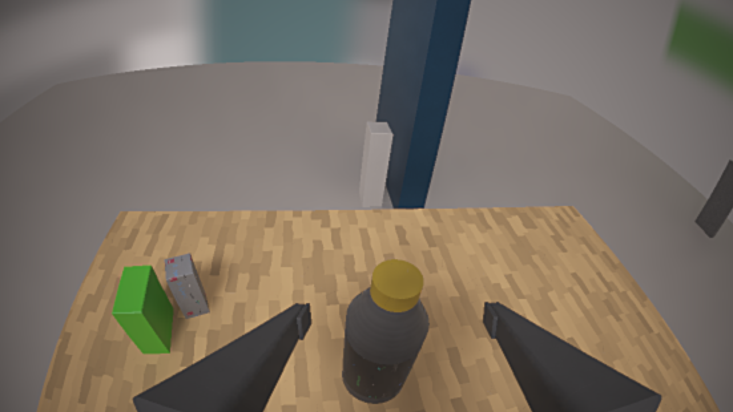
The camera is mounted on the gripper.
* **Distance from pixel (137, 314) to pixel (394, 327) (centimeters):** 20.3
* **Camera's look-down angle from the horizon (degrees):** 37
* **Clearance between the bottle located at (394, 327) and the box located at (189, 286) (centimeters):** 14.4
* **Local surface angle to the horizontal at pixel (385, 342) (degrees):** 61
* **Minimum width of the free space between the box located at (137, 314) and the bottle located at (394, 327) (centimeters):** 16.4
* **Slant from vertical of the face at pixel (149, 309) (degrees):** 1
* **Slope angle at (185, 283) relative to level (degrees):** 90
